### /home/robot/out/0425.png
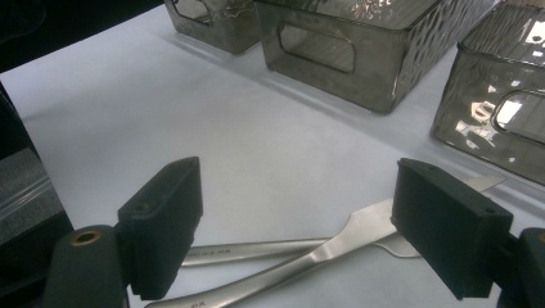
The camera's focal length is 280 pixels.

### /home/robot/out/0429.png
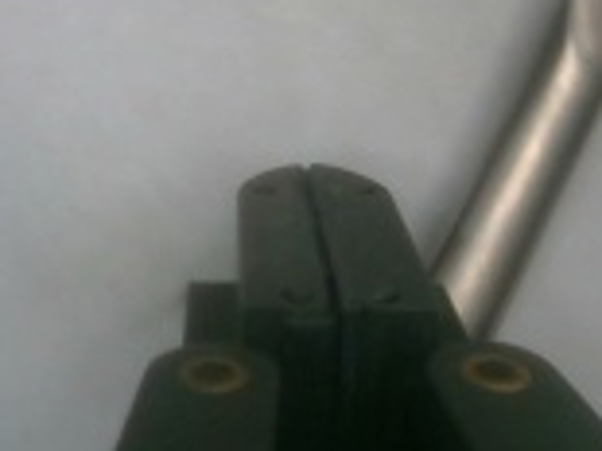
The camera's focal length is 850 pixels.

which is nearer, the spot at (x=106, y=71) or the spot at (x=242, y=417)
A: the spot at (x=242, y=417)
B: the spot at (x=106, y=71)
A
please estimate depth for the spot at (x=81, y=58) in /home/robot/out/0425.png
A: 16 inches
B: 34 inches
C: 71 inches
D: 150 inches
A
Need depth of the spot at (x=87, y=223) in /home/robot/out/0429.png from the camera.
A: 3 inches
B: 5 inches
B
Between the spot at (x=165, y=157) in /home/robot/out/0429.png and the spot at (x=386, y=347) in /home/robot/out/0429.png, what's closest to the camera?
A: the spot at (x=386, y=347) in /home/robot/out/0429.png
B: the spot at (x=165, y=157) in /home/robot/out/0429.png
A
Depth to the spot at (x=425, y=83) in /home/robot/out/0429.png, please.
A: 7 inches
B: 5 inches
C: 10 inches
B
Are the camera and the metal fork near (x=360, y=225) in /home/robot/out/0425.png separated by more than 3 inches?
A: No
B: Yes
B
